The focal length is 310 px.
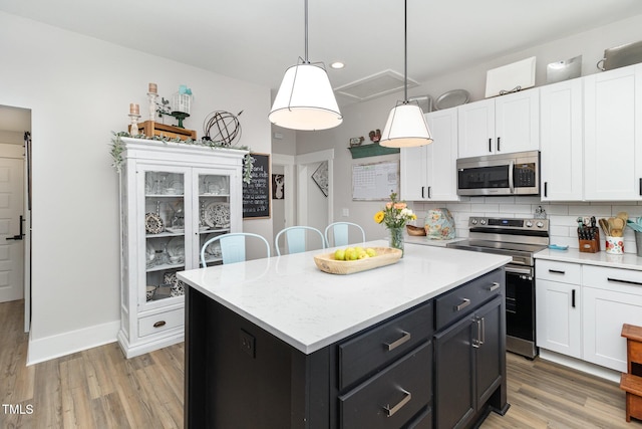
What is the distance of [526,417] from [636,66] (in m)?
2.53

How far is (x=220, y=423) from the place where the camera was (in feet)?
4.86

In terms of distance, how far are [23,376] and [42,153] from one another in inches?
68.0

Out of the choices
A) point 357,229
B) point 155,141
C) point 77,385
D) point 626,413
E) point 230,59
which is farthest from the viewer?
point 357,229

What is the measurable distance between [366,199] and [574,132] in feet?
7.85

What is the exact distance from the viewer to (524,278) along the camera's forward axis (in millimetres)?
2557

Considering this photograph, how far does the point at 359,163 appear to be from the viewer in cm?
452

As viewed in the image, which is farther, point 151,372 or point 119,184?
point 119,184

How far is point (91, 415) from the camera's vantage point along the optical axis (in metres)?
1.91

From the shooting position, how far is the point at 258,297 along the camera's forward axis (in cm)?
128

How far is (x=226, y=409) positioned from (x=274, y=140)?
14.6 ft

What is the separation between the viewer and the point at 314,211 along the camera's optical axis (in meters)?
5.69

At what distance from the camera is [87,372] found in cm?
240

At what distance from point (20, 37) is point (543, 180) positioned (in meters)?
4.47

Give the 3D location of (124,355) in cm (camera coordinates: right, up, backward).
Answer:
(-166, -119, -267)

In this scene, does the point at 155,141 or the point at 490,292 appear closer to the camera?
the point at 490,292

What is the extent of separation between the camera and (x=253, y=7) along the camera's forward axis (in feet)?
7.72

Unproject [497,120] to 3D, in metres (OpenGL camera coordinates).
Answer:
(1.66, 0.89, -2.96)

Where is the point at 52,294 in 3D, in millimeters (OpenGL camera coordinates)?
(-2293, -686, -2686)

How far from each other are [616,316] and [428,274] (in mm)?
1654

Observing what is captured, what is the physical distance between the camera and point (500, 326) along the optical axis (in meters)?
1.94

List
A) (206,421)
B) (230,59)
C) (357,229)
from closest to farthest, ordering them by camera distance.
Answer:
1. (206,421)
2. (230,59)
3. (357,229)

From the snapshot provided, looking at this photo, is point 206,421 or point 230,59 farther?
point 230,59
